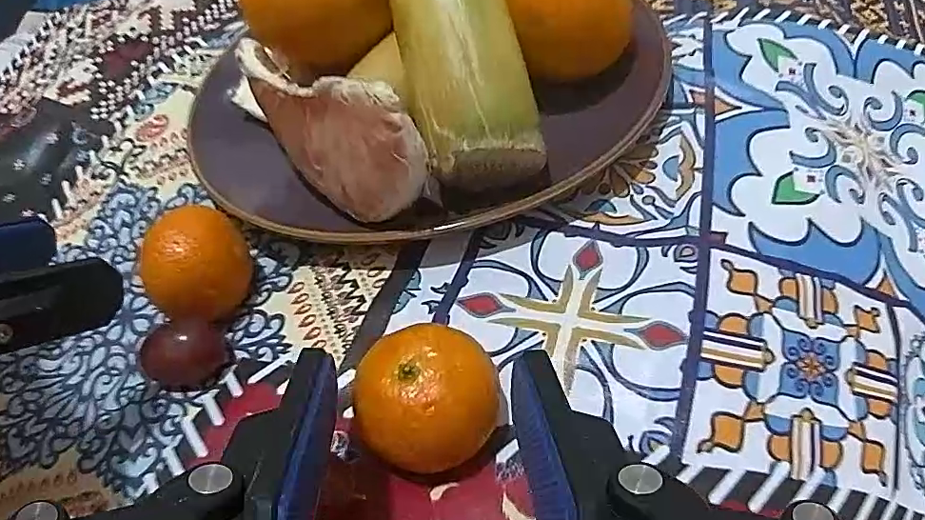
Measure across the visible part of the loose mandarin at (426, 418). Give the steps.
Actual size: about 3.4 cm
Endpoints: (426, 323), (426, 475)
Apparent size = 475 - 323 = 152 px
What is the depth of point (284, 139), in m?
0.191
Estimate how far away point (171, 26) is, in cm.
30.8
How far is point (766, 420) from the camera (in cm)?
11.9
